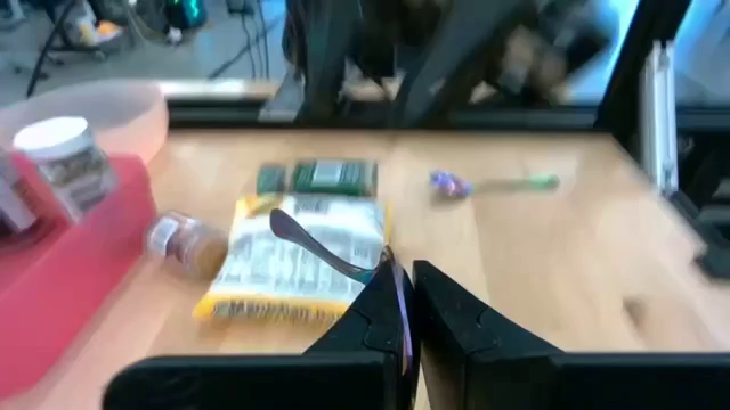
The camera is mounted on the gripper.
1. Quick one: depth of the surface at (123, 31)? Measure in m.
3.531 m
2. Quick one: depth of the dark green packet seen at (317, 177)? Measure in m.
0.324 m
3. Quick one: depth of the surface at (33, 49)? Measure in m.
3.277 m
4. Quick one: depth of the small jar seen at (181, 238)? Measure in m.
0.281 m
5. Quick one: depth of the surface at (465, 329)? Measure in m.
0.066 m
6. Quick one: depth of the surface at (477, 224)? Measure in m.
0.333 m
